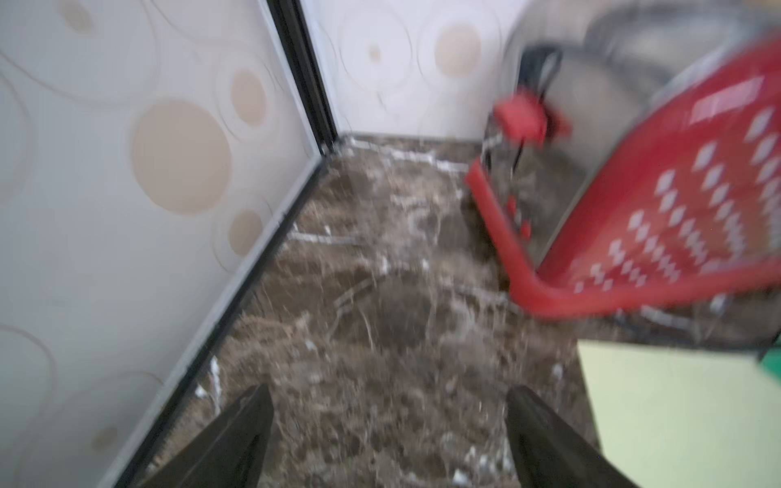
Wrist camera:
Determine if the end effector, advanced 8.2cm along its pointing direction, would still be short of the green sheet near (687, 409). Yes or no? no
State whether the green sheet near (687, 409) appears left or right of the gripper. The green sheet near (687, 409)? right.
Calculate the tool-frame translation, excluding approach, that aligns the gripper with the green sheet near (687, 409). Shift 21.1cm right and 9.5cm down.
